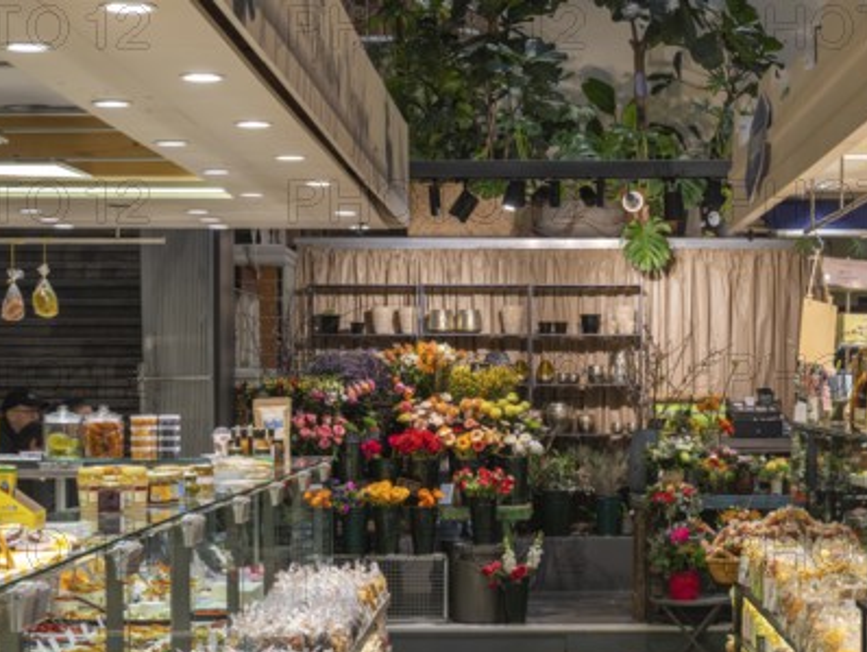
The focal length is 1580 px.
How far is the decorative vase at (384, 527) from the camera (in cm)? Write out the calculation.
Edges: (386, 506), (386, 554)
Physical size ≈ 29.8 cm
Apparent size = 554 - 506 = 48 px
Distance = focal length · physical size / apparent size = 1580 · 29.8 / 48 = 980.9 cm
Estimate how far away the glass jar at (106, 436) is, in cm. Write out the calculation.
Edges: (103, 406), (103, 460)
Physical size ≈ 21.4 cm
Apparent size = 460 - 406 = 54 px
Distance = focal length · physical size / apparent size = 1580 · 21.4 / 54 = 626.1 cm
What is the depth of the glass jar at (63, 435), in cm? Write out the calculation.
Edges: (63, 405), (63, 459)
Physical size ≈ 21.6 cm
Apparent size = 459 - 405 = 54 px
Distance = focal length · physical size / apparent size = 1580 · 21.6 / 54 = 632.0 cm
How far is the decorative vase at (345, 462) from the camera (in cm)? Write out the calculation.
Edges: (349, 436), (346, 482)
Physical size ≈ 28.6 cm
Apparent size = √((349 - 346)² + (482 - 436)²) = 46 px
Distance = focal length · physical size / apparent size = 1580 · 28.6 / 46 = 982.3 cm
